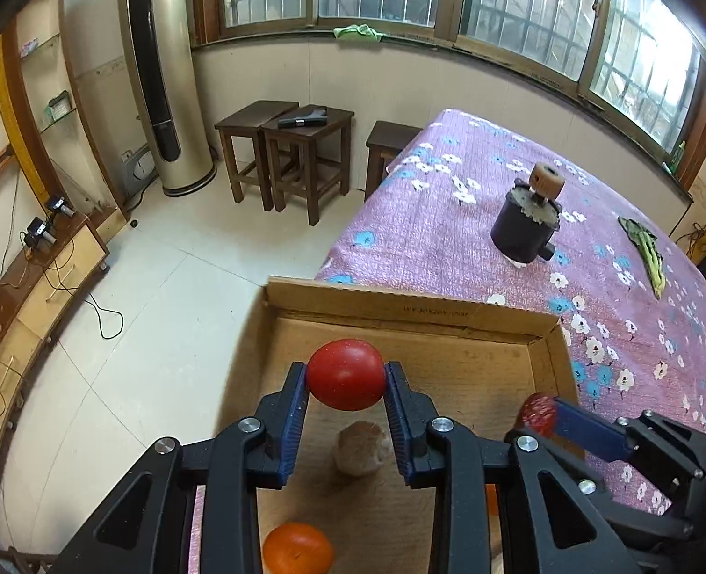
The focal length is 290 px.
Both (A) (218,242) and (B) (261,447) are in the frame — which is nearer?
(B) (261,447)

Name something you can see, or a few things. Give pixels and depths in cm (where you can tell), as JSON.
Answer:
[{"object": "green vegetable", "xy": [648, 250]}, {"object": "red tomato", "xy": [345, 374], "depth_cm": 10.2}, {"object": "cardboard tray", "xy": [406, 310], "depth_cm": 16.8}]

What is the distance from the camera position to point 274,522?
4.31 inches

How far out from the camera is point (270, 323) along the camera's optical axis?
0.550 ft

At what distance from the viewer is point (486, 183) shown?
330 millimetres

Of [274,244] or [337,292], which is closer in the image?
[337,292]

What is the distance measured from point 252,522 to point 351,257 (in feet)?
0.653

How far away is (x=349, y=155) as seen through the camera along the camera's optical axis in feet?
4.400

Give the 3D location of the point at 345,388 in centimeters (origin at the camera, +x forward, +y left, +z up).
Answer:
(10.1, 0.3, -3.7)

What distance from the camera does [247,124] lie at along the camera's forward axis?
1.048m

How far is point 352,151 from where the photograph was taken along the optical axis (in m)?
1.348

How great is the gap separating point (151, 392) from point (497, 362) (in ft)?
3.654

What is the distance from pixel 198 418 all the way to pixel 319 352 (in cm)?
95.0

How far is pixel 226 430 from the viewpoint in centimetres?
7.2

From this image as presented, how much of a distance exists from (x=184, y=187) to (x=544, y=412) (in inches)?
74.03

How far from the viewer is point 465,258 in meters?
0.247

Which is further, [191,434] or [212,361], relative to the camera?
[212,361]

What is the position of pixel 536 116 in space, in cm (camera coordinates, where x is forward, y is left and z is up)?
(84.1, -74.5, 69.3)
